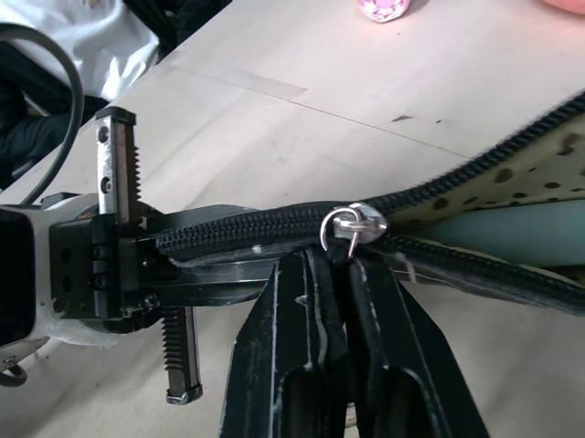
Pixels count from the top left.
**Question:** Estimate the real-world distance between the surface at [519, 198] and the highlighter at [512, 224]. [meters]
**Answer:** roughly 0.007 m

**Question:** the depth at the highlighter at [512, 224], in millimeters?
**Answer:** roughly 94 mm

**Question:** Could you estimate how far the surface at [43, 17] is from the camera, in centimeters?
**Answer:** roughly 62.8 cm

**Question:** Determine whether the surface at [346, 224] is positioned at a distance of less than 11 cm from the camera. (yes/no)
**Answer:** yes

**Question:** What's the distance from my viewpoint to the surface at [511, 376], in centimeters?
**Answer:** roughly 14.7 cm

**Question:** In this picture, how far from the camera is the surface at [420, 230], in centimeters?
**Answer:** roughly 9.1 cm

